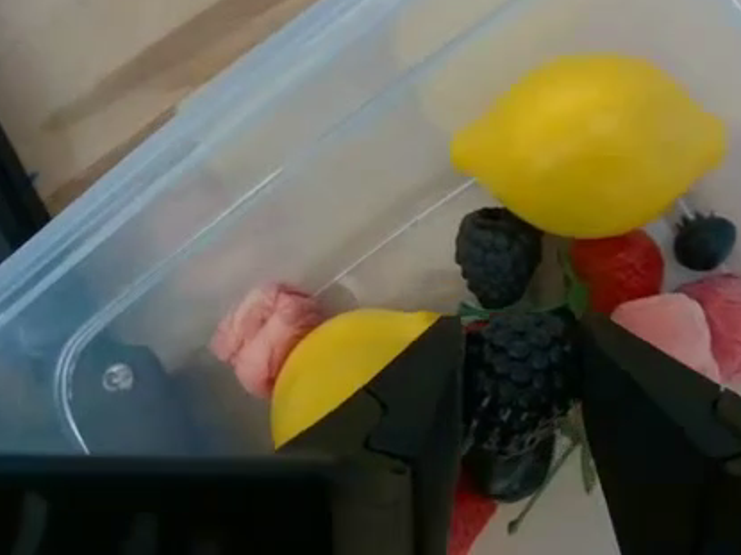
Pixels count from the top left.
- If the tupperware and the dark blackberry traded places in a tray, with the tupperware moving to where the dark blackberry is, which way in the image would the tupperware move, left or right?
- right
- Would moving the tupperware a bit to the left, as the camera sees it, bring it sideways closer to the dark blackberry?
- no
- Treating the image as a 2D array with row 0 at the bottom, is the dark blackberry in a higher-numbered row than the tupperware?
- no
